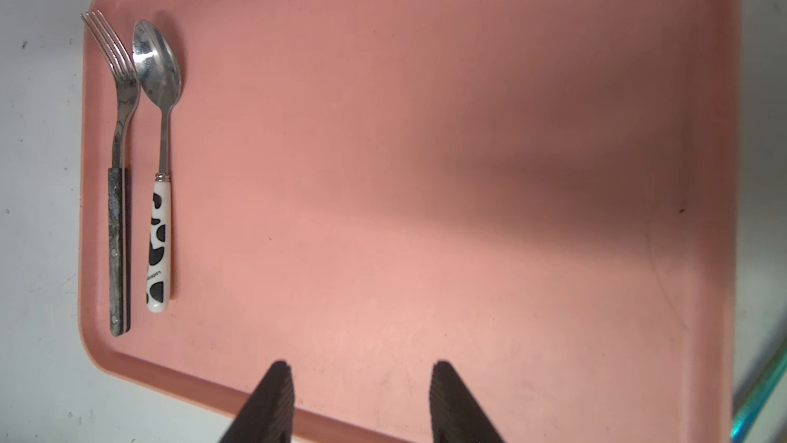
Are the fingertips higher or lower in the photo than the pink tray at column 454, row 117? lower
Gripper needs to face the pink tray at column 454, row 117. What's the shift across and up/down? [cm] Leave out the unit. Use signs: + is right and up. 4.7, 3.3
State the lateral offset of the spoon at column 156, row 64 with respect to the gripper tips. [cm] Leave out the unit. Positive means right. -13.8
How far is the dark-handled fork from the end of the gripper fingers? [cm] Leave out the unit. 27.7
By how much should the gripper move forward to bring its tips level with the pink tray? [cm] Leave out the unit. 11.3
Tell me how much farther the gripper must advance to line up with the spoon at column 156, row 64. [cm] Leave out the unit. 17.9
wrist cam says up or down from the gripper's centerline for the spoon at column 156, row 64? up
